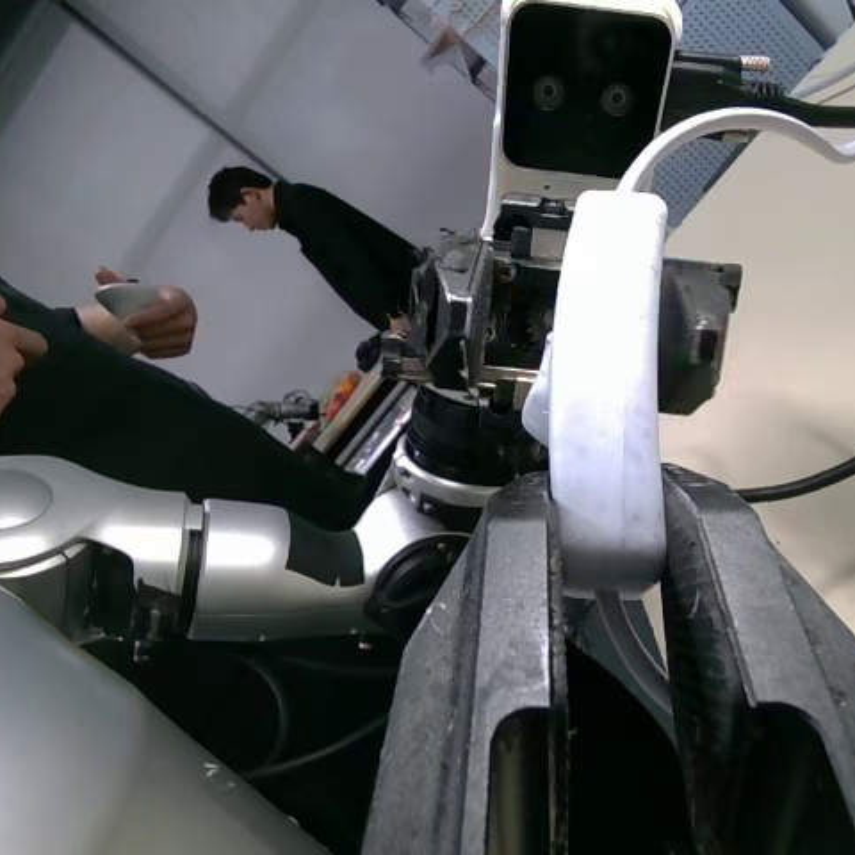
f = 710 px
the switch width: 13 millimeters
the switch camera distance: 88 millimeters
